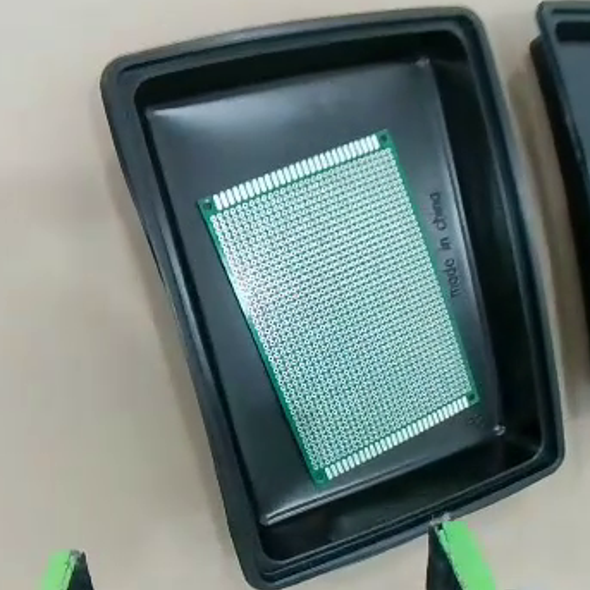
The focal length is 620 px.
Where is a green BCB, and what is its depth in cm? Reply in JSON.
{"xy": [343, 303], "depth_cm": 23.5}
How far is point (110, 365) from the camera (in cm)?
21.8
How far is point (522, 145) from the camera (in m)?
0.24
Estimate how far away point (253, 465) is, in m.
0.24
